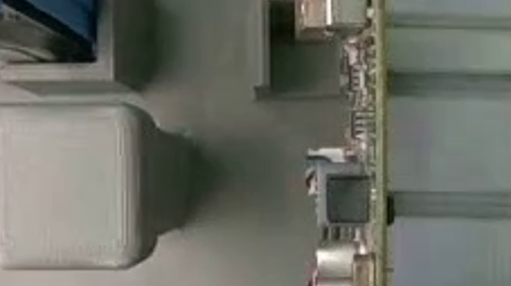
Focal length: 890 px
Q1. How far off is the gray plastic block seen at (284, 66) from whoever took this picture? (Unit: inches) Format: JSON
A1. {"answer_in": 11.1}

